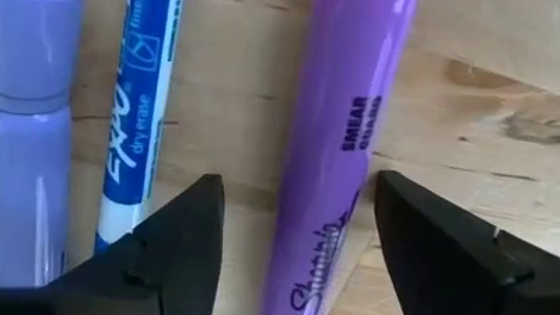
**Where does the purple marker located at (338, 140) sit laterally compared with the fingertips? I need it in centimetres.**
It's 0.5 cm to the right.

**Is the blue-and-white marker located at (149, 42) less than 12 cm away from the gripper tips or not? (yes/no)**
Yes

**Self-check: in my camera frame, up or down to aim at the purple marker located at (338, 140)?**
Looks like up.

